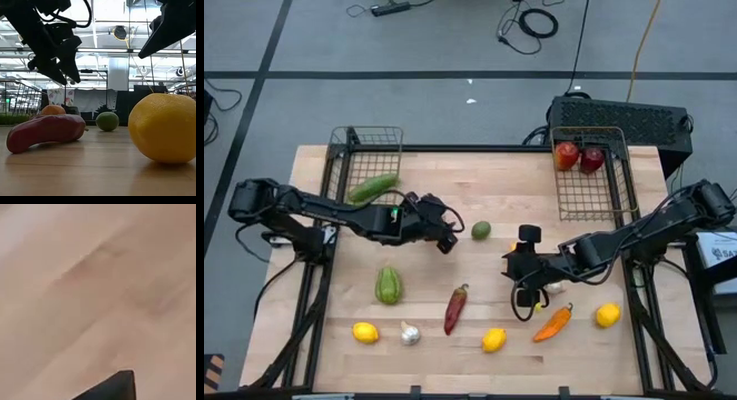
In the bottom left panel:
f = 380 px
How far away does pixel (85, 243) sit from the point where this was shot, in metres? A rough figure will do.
0.30

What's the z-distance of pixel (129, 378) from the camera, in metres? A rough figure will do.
0.10

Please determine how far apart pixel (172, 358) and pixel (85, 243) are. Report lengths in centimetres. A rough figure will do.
12

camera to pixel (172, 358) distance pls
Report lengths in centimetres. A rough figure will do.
23

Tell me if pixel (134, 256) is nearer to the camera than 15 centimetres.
No

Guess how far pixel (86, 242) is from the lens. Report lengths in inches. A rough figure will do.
12

